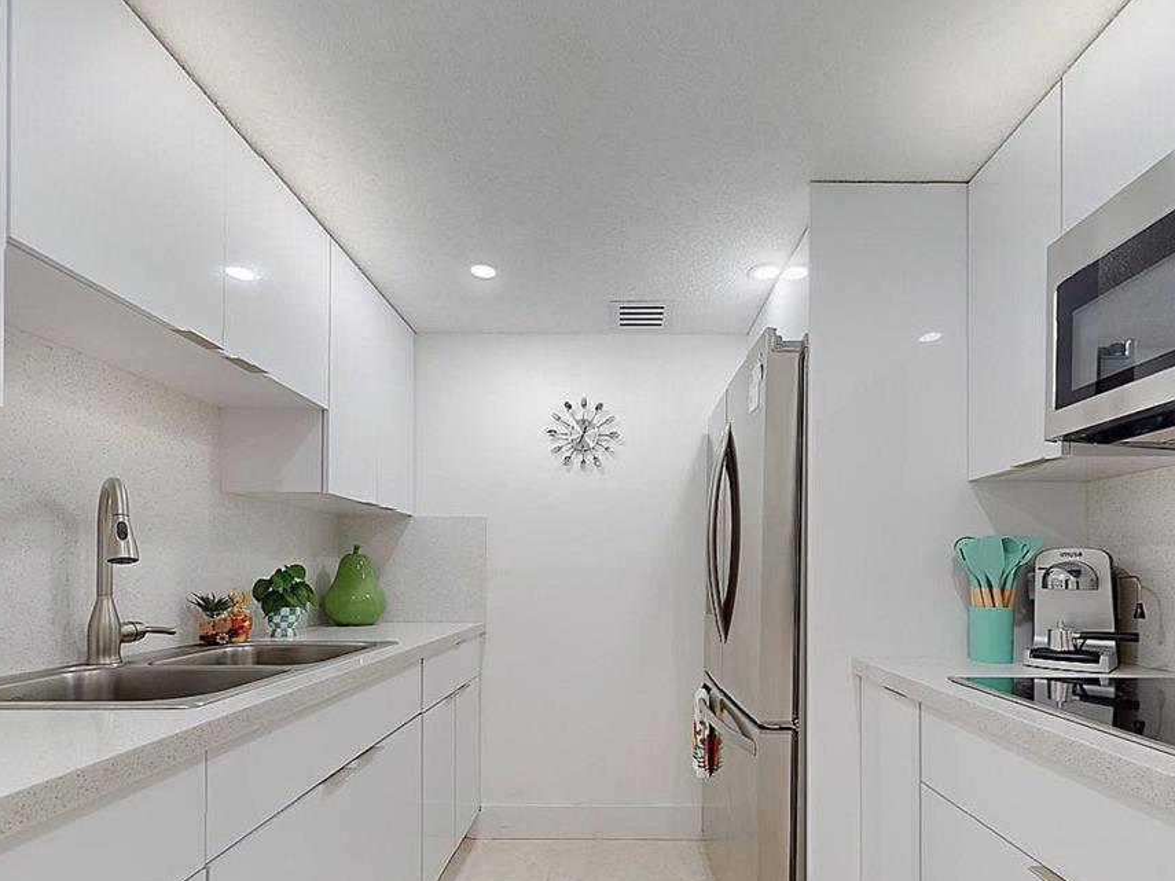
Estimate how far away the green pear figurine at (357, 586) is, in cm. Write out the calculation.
Edges: (354, 545), (354, 626)
True size ≈ 34.1 cm
Size in the image = 626 - 545 = 81 px
Focal length ≈ 860 px
Depth = focal length × true size / size in the image = 860 × 34.1 / 81 = 362.0 cm
